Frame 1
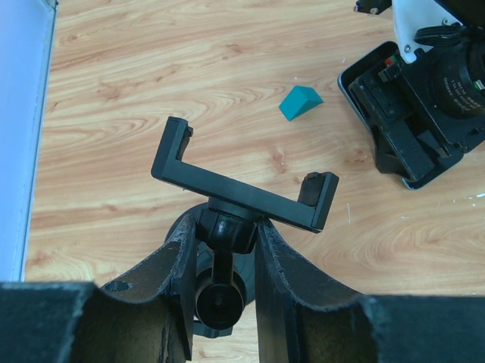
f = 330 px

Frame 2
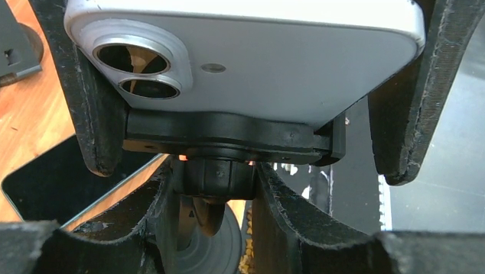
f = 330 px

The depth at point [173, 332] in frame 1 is 0.068 metres.
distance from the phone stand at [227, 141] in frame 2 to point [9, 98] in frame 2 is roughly 0.325 metres
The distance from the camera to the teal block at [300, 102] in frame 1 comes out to 0.387 metres.
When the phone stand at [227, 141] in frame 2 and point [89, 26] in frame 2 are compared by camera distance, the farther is the phone stand at [227, 141] in frame 2.
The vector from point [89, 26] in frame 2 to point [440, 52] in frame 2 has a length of 0.078 metres.
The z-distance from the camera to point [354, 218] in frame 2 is 0.344 metres.
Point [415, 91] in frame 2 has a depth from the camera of 0.085 metres.
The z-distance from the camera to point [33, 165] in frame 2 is 0.293 metres.
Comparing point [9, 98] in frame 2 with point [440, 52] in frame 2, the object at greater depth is point [9, 98] in frame 2.
